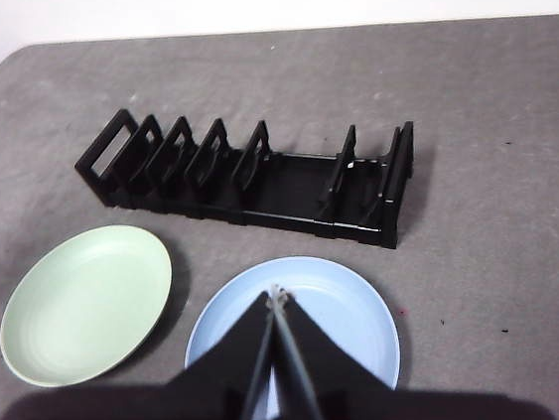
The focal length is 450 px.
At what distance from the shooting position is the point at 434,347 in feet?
1.336

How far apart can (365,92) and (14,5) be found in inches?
31.88

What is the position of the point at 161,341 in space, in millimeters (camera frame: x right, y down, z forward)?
(-125, 139, 473)

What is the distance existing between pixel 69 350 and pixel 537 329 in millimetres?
466

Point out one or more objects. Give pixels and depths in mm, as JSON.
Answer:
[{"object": "rack", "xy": [252, 177], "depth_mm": 564}, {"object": "blue plate", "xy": [341, 311], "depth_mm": 449}]

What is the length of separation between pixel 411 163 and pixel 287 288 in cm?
20.9

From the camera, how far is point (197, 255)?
53.5 centimetres

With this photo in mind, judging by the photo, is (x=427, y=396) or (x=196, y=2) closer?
(x=427, y=396)

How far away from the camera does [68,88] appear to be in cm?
85.7

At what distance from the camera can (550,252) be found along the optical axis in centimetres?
43.7

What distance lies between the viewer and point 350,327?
1.431 feet

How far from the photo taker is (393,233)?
0.466 meters

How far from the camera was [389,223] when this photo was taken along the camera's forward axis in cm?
45.6

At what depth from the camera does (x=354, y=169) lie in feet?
1.798

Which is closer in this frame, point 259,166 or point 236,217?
point 236,217

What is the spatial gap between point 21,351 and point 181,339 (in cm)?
17.6

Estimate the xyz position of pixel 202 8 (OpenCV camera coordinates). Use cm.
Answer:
(-14.4, -37.6, 84.1)

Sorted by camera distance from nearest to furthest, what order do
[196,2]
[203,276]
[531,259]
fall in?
[531,259] → [203,276] → [196,2]
